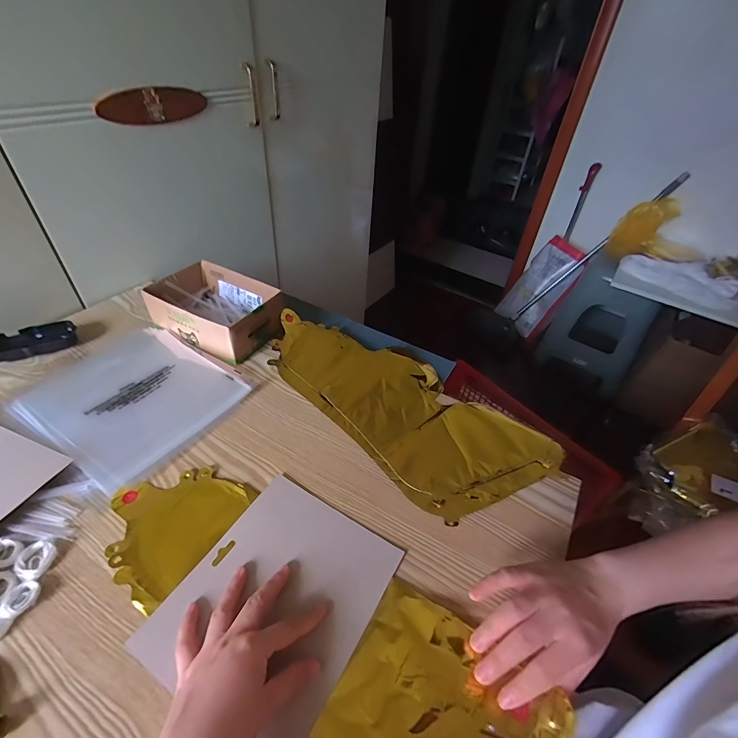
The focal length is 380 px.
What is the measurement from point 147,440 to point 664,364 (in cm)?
198.3

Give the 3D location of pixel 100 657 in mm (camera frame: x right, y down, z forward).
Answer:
(-220, 237, 311)

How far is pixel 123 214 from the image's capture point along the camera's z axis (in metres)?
0.74

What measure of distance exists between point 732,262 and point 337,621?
2.43 metres

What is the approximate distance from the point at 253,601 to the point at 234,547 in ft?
0.23

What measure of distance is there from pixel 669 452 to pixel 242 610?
86.4 cm

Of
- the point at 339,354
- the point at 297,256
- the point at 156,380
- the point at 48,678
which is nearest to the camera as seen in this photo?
the point at 48,678

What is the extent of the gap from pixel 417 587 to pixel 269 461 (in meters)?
0.21

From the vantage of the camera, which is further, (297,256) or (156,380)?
(297,256)

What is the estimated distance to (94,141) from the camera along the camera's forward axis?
656 millimetres

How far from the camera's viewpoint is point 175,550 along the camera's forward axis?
0.38 m

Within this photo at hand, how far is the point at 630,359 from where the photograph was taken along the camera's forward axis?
1761 millimetres

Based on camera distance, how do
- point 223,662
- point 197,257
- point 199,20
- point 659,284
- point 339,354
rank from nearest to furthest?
1. point 223,662
2. point 339,354
3. point 199,20
4. point 197,257
5. point 659,284

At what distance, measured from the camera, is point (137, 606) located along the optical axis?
13.32 inches

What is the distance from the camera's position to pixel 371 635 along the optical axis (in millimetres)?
331

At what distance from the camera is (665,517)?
2.322 ft

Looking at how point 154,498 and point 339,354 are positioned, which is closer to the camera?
point 154,498

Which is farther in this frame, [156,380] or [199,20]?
[199,20]

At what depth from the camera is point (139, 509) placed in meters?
0.40

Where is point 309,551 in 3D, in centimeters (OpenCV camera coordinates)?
(-6.0, 18.4, 38.2)

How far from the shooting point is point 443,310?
6.620 ft

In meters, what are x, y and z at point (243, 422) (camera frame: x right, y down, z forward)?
(-0.166, 0.070, 0.501)

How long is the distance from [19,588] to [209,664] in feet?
0.68
